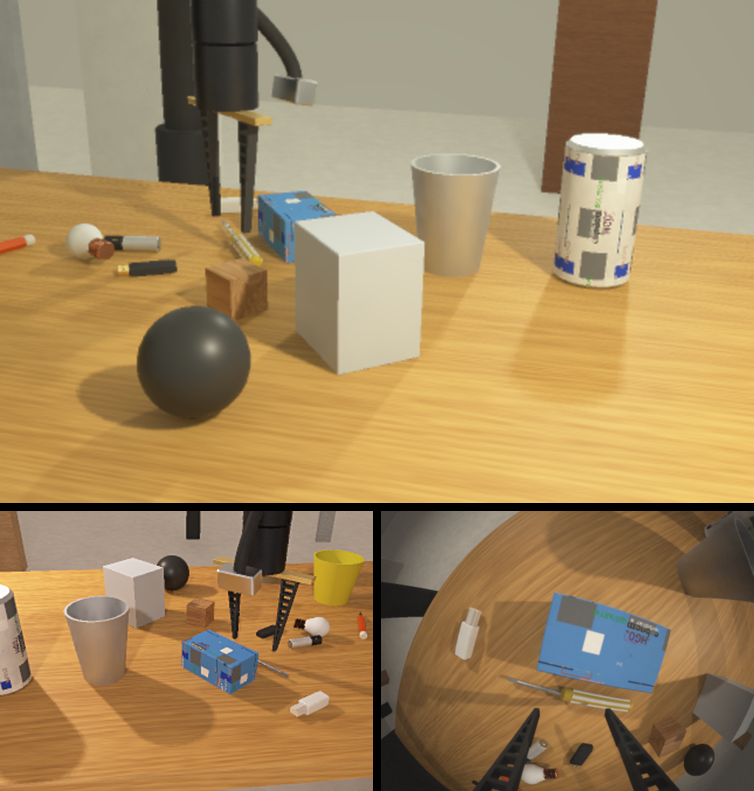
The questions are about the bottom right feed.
The screwdriver lies at roughly 12.5 cm from the camera.
Getting the TCP in line with the screwdriver takes 1.0 cm right and 0.8 cm up.
